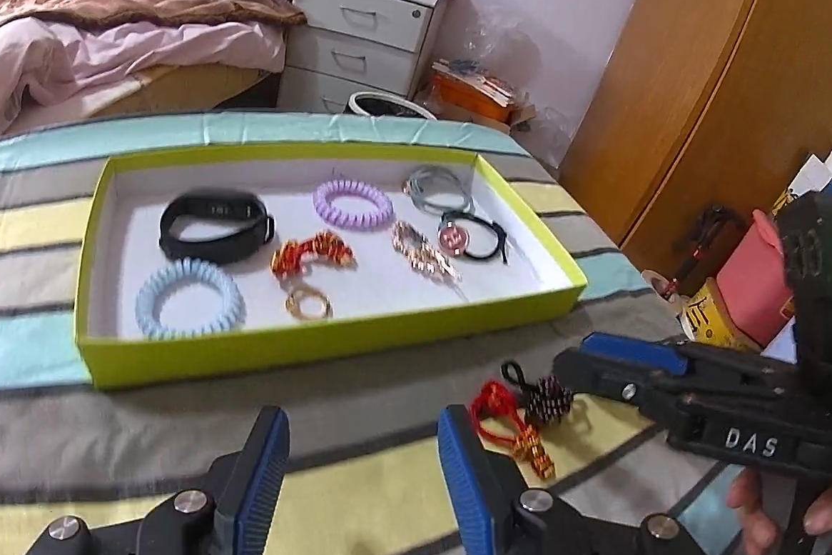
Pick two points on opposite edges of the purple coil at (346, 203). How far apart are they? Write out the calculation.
Real span: about 5.5 cm
Edge pixels: (313, 201), (393, 208)
Apparent span = sqrt((393 - 313)^2 + (208 - 201)^2) = 80 px
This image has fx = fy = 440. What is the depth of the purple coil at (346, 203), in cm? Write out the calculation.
Distance = focal length * real span / apparent span = 440 * 5.5 / 80 = 30.2 cm
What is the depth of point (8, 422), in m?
0.14
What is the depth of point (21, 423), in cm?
14.2
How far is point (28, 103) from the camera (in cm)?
50.3
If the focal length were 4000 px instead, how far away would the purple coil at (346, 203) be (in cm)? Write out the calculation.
Distance = focal length * real span / apparent span = 4000 * 5.5 / 80 = 275.0 cm
